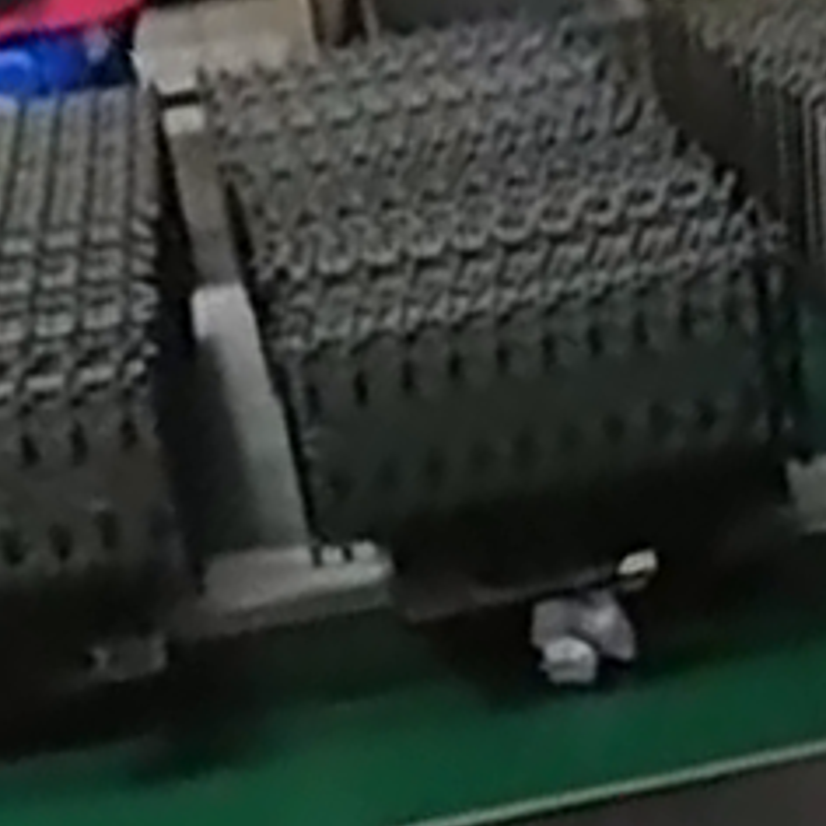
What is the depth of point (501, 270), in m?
0.89
